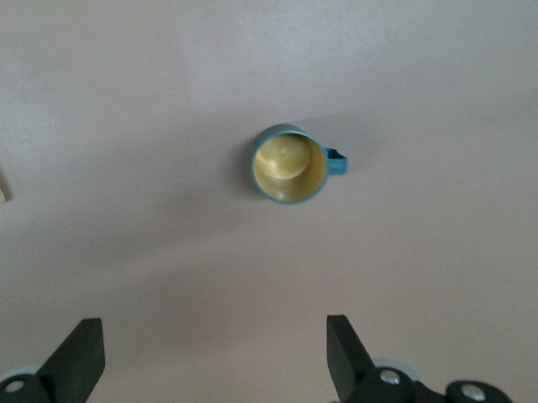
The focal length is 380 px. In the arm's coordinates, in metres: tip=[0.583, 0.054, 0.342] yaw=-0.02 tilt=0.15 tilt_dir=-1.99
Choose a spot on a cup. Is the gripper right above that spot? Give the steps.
Cup: at (291, 164)
Spot straight below the gripper: (246, 163)
Gap right in the picture ≈ 0.058 m
Gap up in the picture ≈ 0.000 m
Picture right, in the arm's axes = (cos(yaw), sin(yaw)) = (cos(-0.02), sin(-0.02)) = (1.000, -0.020)
Picture up, in the arm's axes = (-sin(yaw), cos(yaw)) = (0.020, 1.000)
Move = gap right × picture right + gap up × picture up = 0.058 × (1.000, -0.020) + 0.000 × (0.020, 1.000) = (0.058, -0.001) m
New position = tip + move = (0.583, 0.054) + (0.058, -0.001) = (0.641, 0.053) m
Distance to move = √(0.058² + (-0.001)²) = 0.058 m
Lined up (within 0.02 m)? 0.058 ≥ 0.02, so no
